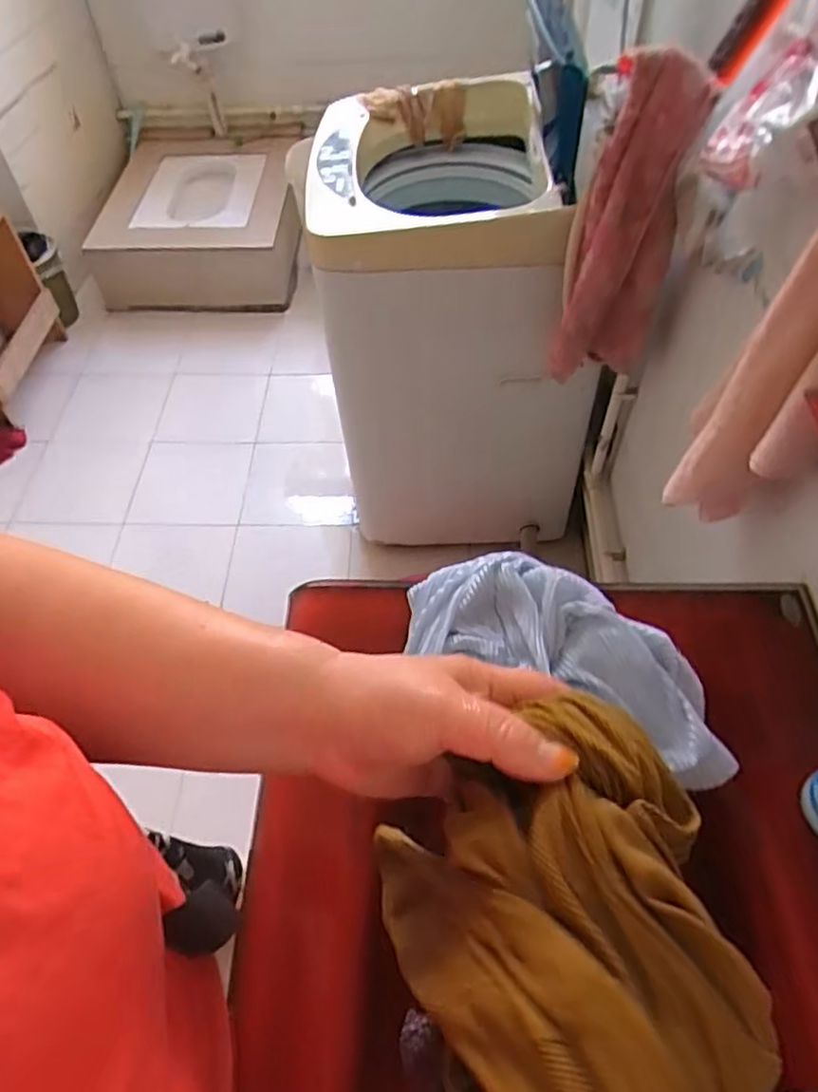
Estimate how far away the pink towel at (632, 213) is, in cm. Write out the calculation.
Edges: (656, 48), (564, 381)
Real size ≈ 45.7 cm
Size in pixels = √((656 − 564)² + (381 − 48)²) = 345 px
Focal length ≈ 670 px
Depth = focal length × real size ÷ size in pixels = 670 × 45.7 ÷ 345 = 88.8 cm
